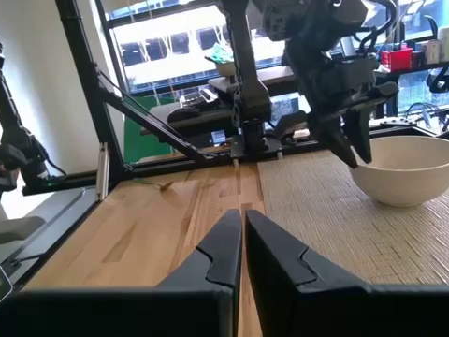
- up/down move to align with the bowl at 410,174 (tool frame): Down 8.3 cm.
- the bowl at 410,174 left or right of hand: Right.
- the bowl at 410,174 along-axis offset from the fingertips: 25.9 cm.
